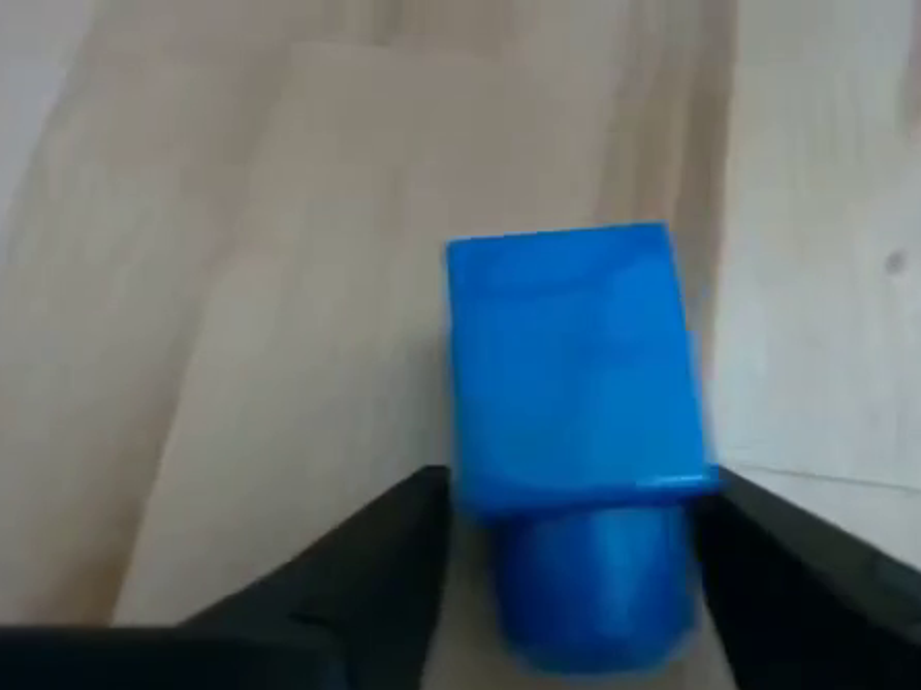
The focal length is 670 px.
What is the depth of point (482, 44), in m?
0.141
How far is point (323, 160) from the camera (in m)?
0.134
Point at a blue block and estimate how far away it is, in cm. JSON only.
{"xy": [583, 461], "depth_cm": 8.3}
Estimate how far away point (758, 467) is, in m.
0.113
